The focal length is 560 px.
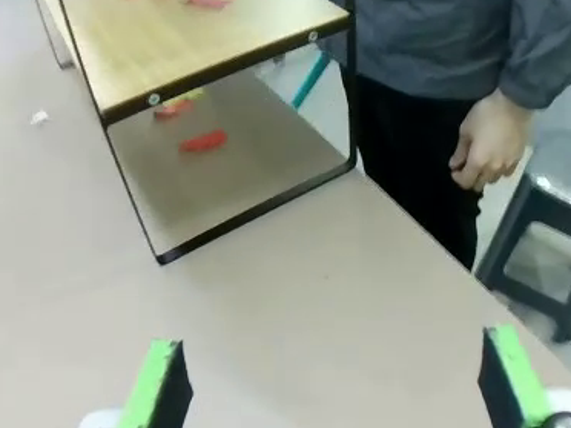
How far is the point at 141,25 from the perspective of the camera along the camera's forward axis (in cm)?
42.4

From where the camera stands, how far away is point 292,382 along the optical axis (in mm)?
382

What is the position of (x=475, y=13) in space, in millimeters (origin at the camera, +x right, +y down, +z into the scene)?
(204, -216, 545)

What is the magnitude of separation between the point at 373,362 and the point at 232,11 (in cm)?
29.2

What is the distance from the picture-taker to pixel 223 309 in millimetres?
430

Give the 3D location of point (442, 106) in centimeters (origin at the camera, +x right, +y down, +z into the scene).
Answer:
(20.4, -13.9, 69.1)

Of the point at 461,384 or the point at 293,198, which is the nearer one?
the point at 461,384

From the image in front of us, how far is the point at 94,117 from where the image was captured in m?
0.621

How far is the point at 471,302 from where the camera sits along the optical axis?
0.411 metres

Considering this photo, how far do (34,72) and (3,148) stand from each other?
0.164 metres

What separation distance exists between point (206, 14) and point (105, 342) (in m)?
0.274

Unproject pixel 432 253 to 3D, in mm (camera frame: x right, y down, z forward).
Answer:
(121, 34, 448)

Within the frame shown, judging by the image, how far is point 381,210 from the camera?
485 mm

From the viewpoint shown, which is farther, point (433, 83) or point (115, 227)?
point (433, 83)

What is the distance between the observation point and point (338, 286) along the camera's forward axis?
43.5 centimetres

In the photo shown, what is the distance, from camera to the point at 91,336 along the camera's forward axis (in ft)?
1.378

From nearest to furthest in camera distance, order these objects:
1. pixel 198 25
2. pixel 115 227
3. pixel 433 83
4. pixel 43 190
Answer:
pixel 198 25
pixel 115 227
pixel 43 190
pixel 433 83

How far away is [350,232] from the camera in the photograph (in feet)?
1.547

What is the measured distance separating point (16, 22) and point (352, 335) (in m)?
0.800

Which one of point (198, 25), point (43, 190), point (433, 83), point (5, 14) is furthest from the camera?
point (5, 14)

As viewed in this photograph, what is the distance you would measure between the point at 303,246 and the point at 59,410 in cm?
23.9

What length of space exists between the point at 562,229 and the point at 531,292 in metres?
0.238

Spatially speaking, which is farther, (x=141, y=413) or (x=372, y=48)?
(x=372, y=48)
